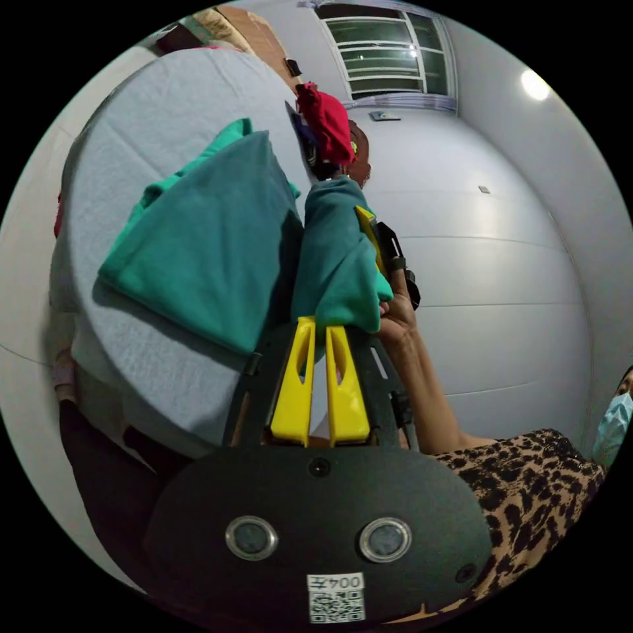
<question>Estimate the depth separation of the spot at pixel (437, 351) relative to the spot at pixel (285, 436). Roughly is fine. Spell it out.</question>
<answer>Ninety-one centimetres.</answer>
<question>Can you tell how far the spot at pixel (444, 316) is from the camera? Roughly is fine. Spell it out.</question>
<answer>One hundred centimetres.</answer>
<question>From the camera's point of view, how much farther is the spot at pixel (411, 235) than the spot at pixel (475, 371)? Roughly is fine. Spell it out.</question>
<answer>Twenty-eight centimetres.</answer>
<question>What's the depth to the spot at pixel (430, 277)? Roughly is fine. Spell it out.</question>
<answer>One hundred seven centimetres.</answer>
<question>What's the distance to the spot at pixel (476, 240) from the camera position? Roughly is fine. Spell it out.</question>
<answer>One hundred one centimetres.</answer>
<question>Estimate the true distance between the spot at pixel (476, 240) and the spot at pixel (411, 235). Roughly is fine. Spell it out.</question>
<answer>Fifty-four centimetres.</answer>
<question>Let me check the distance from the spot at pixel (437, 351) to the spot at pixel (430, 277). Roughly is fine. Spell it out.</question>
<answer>Forty-seven centimetres.</answer>
